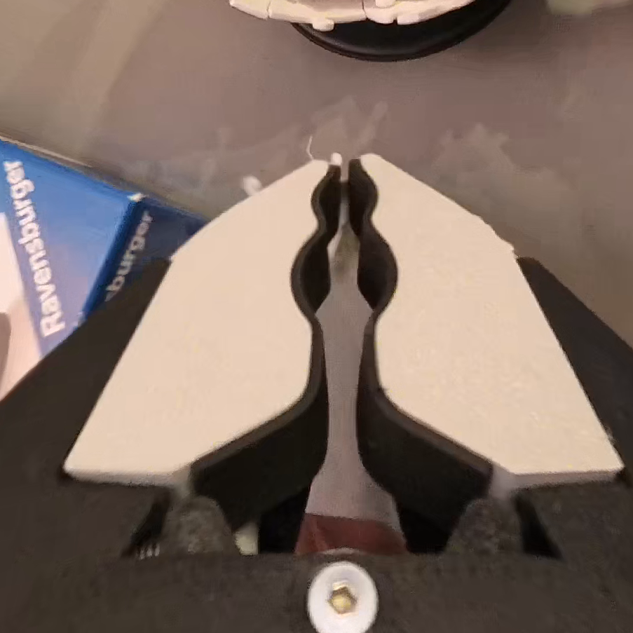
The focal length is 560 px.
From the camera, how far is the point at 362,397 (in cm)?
8.1

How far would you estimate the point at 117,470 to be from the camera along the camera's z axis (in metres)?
0.069

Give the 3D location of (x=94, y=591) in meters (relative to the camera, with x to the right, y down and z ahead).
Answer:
(-0.019, 0.023, 0.057)

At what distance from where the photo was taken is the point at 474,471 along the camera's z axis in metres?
0.067

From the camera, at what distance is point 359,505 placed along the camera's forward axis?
0.552 feet

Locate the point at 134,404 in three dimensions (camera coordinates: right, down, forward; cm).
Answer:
(-2.2, 1.0, 7.5)

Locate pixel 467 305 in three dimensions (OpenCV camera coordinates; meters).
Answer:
(0.023, -0.003, 0.085)

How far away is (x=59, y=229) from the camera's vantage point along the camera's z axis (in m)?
0.138

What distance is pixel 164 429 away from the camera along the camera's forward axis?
0.072 meters

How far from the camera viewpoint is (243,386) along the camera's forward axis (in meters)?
0.076

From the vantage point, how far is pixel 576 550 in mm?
60

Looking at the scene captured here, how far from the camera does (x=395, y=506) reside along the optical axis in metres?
0.166
